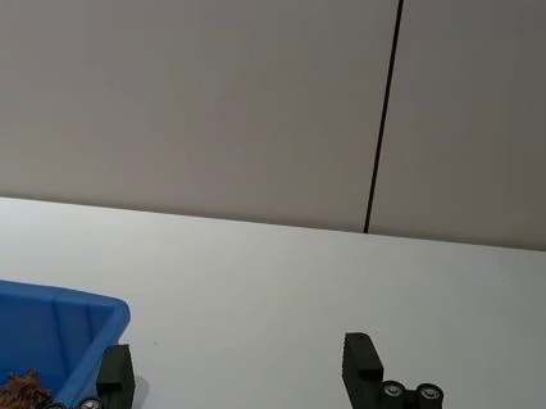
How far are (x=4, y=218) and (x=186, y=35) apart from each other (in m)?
0.286

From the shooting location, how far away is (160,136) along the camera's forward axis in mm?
544

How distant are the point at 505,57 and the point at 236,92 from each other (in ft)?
0.819

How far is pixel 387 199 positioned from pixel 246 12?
0.787ft

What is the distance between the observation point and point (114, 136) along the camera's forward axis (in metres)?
0.548

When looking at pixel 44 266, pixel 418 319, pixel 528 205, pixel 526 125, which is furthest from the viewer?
pixel 528 205

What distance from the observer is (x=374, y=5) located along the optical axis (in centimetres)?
47.1

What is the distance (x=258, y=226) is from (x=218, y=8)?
8.92 inches

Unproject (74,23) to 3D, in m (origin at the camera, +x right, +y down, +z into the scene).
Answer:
(-0.200, -0.183, 0.498)

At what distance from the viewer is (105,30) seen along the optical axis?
0.499 meters

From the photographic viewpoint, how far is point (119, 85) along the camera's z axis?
1.713 feet

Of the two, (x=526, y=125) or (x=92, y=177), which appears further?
(x=92, y=177)

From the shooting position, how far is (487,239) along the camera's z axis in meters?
0.565

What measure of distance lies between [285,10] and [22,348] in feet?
1.202

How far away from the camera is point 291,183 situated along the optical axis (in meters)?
0.555

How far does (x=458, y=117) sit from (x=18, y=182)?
49.5 centimetres

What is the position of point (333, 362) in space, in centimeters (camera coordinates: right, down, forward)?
(4.5, 11.9, 38.2)

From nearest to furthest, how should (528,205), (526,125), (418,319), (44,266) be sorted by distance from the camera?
1. (418,319)
2. (44,266)
3. (526,125)
4. (528,205)

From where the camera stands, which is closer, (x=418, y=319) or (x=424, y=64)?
(x=418, y=319)

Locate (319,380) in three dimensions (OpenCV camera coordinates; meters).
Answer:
(0.033, 0.127, 0.364)

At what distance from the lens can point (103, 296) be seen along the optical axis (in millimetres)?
315

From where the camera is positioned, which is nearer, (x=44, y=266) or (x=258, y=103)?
(x=44, y=266)

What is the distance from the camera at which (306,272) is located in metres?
0.488
